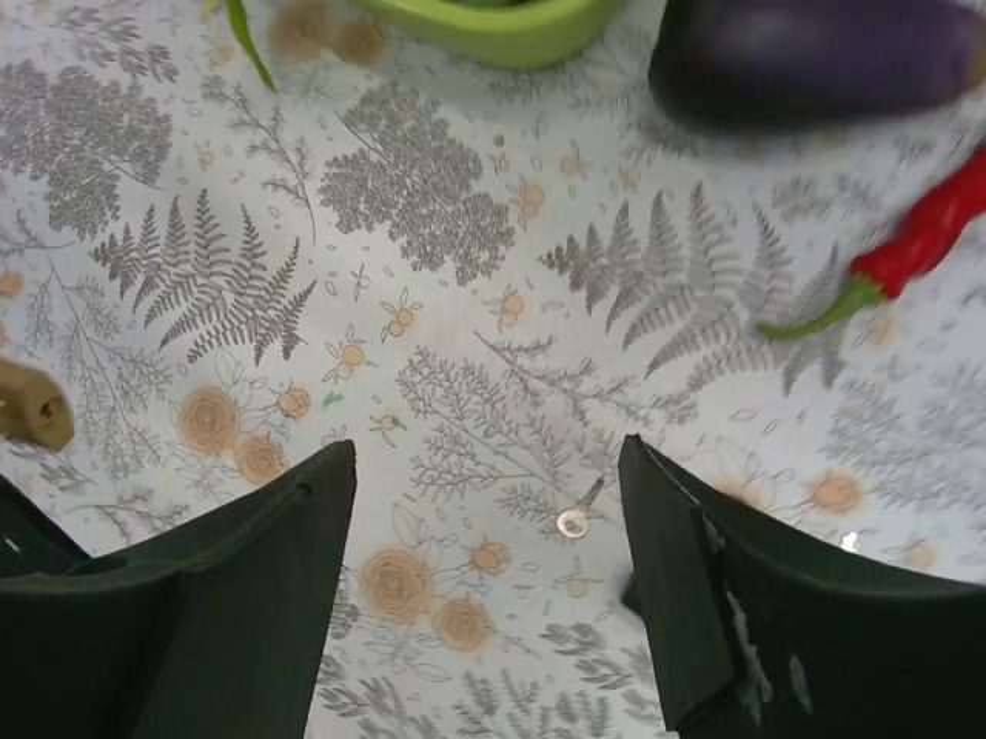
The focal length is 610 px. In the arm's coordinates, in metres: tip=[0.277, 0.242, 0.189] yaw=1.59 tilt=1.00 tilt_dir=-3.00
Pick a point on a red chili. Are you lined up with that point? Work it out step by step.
Red chili: at (926, 239)
Spot straight below the gripper: (553, 451)
Gap right in the picture: about 0.170 m
Gap up in the picture: about 0.093 m
Picture right, in the arm's axes = (cos(yaw), sin(yaw)) = (cos(1.59), sin(1.59)) = (-0.019, 1.000)
Picture up, in the arm's axes = (-sin(yaw), cos(yaw)) = (-1.000, -0.019)
Move = gap right * picture right + gap up * picture up = 0.170 * (-0.019, 1.000) + 0.093 * (-1.000, -0.019) = (-0.096, 0.168) m
Goal = tip + move = (0.277, 0.242) + (-0.096, 0.168) = (0.181, 0.410) m
Length of the move = sqrt((-0.096)^2 + 0.168^2) = 0.193 m
Lined up (within 0.02 m)? 0.193 >= 0.02, so no
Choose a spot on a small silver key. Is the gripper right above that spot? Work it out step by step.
Small silver key: at (573, 519)
Spot straight below the gripper: (553, 451)
Gap right in the picture: about 0.009 m
Gap up in the picture: about -0.035 m
Picture right, in the arm's axes = (cos(yaw), sin(yaw)) = (cos(1.59), sin(1.59)) = (-0.019, 1.000)
Picture up, in the arm's axes = (-sin(yaw), cos(yaw)) = (-1.000, -0.019)
Move = gap right * picture right + gap up * picture up = 0.009 * (-0.019, 1.000) + (-0.035) * (-1.000, -0.019) = (0.035, 0.010) m
Goal = tip + move = (0.277, 0.242) + (0.035, 0.010) = (0.312, 0.252) m
Length of the move = sqrt(0.035^2 + 0.010^2) = 0.036 m
Lined up (within 0.02 m)? 0.036 >= 0.02, so no
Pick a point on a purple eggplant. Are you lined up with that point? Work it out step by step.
Purple eggplant: at (817, 60)
Spot straight below the gripper: (553, 451)
Gap right in the picture: about 0.115 m
Gap up in the picture: about 0.155 m
Picture right, in the arm's axes = (cos(yaw), sin(yaw)) = (cos(1.59), sin(1.59)) = (-0.019, 1.000)
Picture up, in the arm's axes = (-sin(yaw), cos(yaw)) = (-1.000, -0.019)
Move = gap right * picture right + gap up * picture up = 0.115 * (-0.019, 1.000) + 0.155 * (-1.000, -0.019) = (-0.157, 0.112) m
Goal = tip + move = (0.277, 0.242) + (-0.157, 0.112) = (0.120, 0.354) m
Length of the move = sqrt((-0.157)^2 + 0.112^2) = 0.193 m
Lined up (within 0.02 m)? 0.193 >= 0.02, so no
